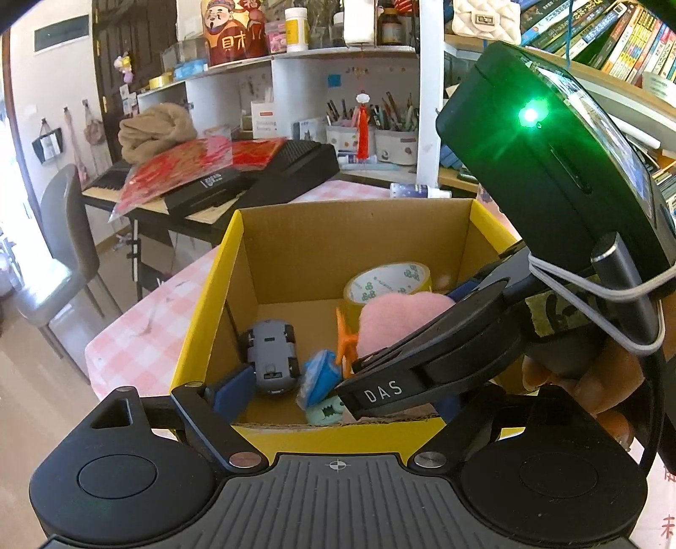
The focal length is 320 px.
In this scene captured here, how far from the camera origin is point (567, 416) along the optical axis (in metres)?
0.067

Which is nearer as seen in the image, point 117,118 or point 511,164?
point 511,164

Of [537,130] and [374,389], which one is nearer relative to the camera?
[537,130]

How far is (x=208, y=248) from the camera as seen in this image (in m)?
1.165

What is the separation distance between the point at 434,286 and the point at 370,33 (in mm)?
443

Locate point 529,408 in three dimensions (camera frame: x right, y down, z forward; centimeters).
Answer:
(5.6, 3.4, 7.6)

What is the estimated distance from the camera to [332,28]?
55.5 centimetres

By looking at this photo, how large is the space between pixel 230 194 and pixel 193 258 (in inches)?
32.18

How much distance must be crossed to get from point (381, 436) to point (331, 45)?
2.609ft

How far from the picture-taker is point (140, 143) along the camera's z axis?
829 mm

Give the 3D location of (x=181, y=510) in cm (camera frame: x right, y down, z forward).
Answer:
(-2.8, 3.9, 4.1)

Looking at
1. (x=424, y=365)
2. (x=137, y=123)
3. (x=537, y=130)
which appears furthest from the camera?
(x=137, y=123)

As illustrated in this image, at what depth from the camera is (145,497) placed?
1.64 inches

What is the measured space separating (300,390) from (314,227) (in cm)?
14.7

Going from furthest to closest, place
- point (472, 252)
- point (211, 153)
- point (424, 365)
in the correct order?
point (211, 153) > point (472, 252) > point (424, 365)

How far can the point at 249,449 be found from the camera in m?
0.063

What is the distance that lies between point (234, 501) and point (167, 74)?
4.244 feet

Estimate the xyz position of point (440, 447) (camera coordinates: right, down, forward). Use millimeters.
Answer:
(23, 36, 63)

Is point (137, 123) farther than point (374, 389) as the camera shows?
Yes

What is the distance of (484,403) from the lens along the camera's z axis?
0.081m

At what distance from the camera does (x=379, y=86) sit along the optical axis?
0.742 metres

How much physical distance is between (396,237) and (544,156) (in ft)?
0.784

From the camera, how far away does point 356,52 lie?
54.1 cm
